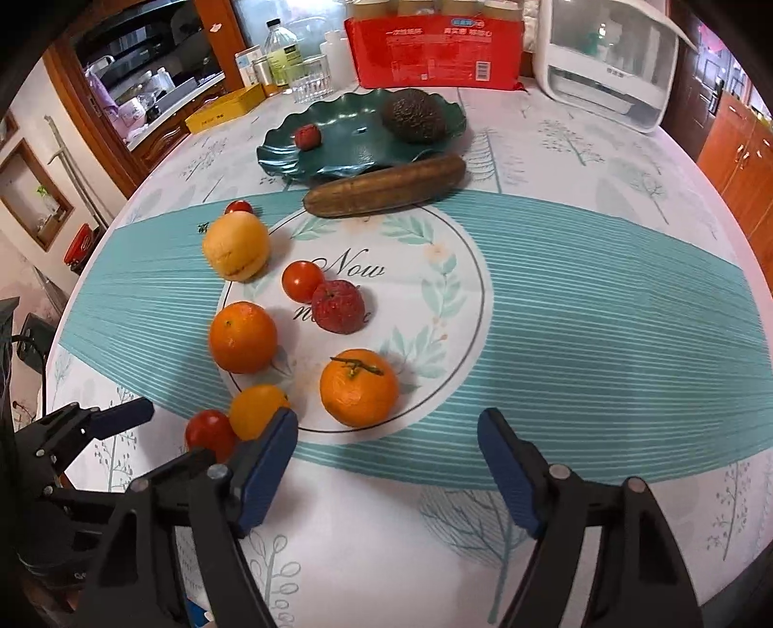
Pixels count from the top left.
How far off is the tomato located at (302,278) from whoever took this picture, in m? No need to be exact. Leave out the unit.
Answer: 0.18
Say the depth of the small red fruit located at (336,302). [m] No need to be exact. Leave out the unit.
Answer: 0.16
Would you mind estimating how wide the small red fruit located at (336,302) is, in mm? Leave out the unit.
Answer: 31
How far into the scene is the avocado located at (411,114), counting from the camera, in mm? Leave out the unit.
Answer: 228
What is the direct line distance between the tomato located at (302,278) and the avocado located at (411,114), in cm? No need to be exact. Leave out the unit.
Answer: 20
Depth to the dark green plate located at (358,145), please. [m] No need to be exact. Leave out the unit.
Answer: 0.28
